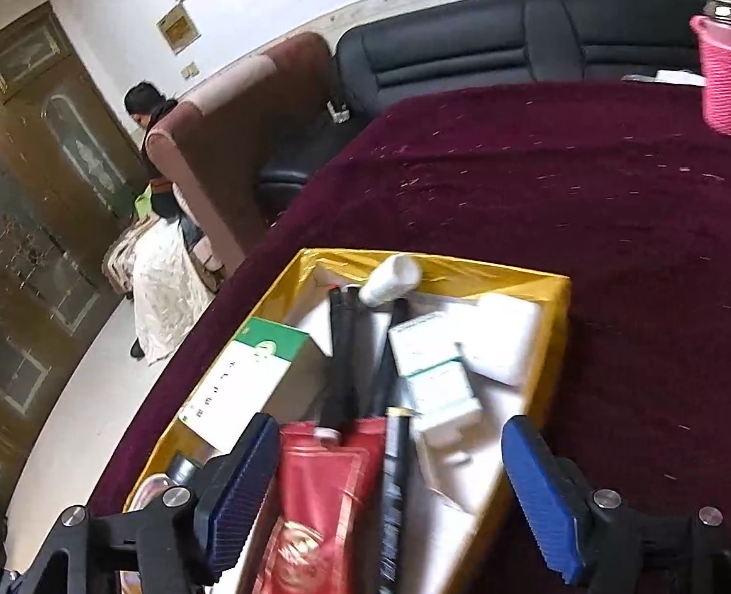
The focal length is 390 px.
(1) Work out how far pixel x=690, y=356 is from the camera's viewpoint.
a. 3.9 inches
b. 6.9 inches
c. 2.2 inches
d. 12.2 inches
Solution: b.
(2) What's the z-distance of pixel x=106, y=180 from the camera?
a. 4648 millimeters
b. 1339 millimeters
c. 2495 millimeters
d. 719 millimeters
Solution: c.
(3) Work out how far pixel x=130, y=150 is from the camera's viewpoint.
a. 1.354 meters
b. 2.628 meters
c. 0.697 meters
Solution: b.
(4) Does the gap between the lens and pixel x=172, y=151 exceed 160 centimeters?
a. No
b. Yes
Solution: a.
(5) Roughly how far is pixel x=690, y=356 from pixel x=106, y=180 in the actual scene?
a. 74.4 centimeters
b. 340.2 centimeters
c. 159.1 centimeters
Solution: b.
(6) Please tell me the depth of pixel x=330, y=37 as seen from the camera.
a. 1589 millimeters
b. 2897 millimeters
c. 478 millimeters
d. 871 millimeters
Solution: a.
